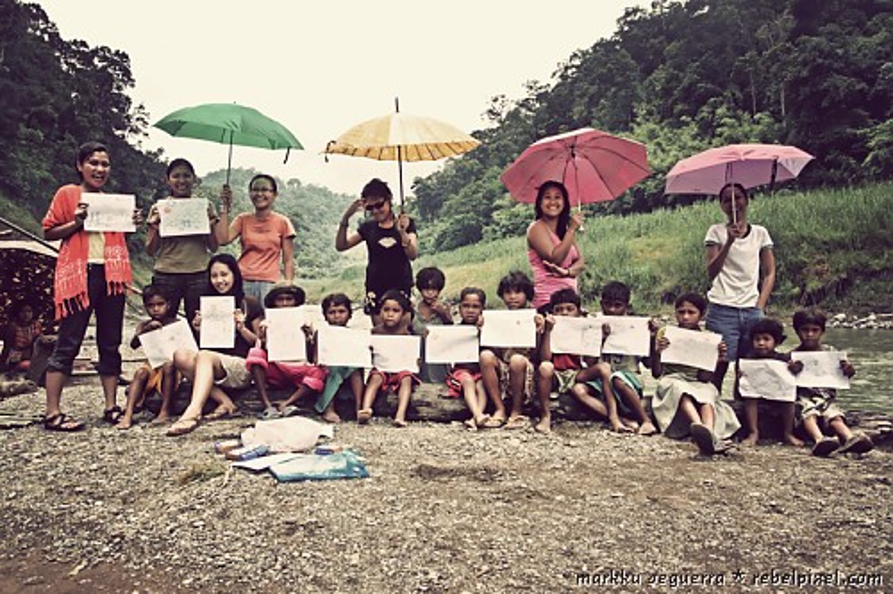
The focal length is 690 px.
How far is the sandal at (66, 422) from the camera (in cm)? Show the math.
Edge pixels: (42, 421), (84, 424)
True size ≈ 29.7 cm
Apparent size = √((84 - 42)² + (424 - 421)²) = 42 px
Depth = focal length · true size / apparent size = 690 · 29.7 / 42 = 487.9 cm
